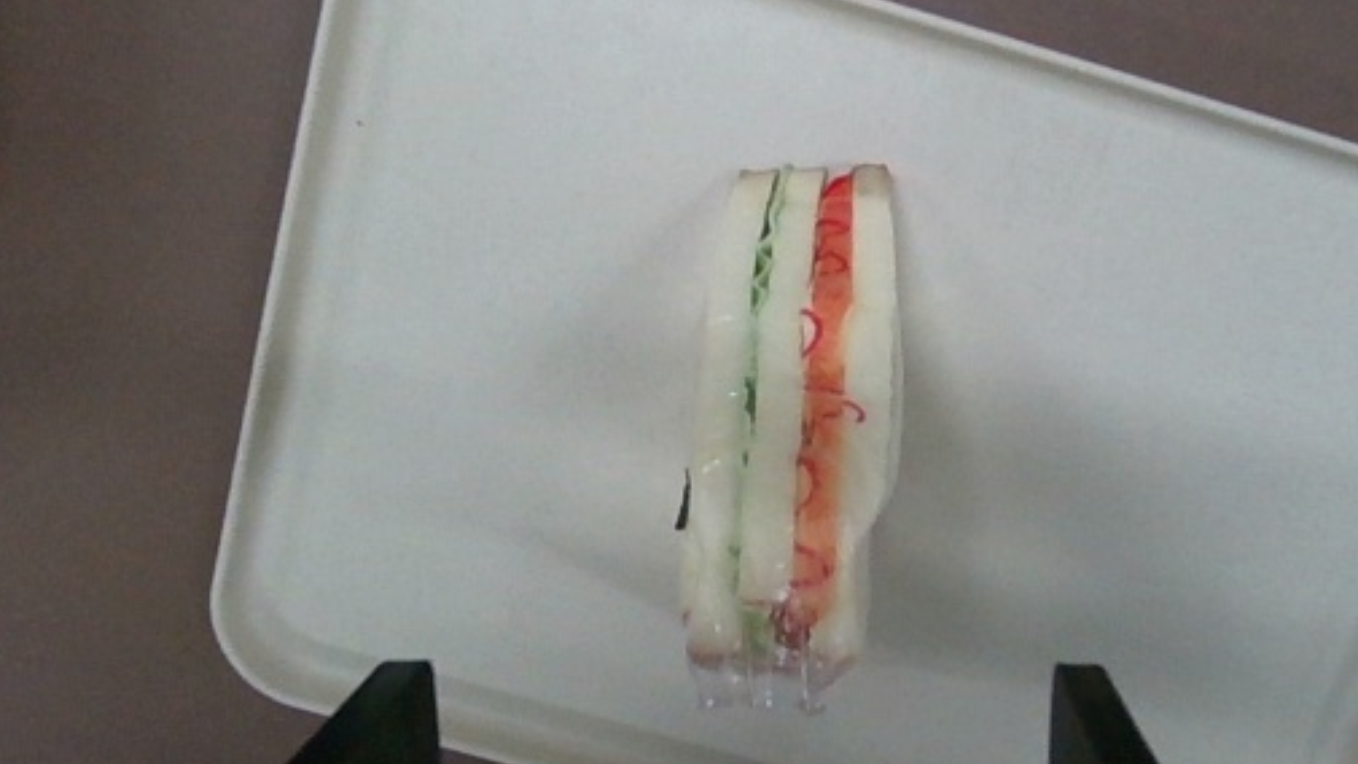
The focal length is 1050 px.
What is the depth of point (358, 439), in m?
0.333
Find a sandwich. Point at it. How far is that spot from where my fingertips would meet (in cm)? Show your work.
Where the fingertips would meet: at (752, 679), depth ≈ 16.3 cm
Sandwich: at (800, 450), depth ≈ 25.5 cm
Ahead = object depth - fingertip depth = 25.5 - 16.3 = 9.2 cm
Right of the fingertips ≈ 0.5 cm
Down from the fingertips ≈ -2.7 cm
Total distance = √(ahead² + right² + down²) = √(9.2² + 0.5² + (-2.7)²) = 9.6 cm
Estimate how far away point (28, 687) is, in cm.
35.2
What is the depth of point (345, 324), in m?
0.326
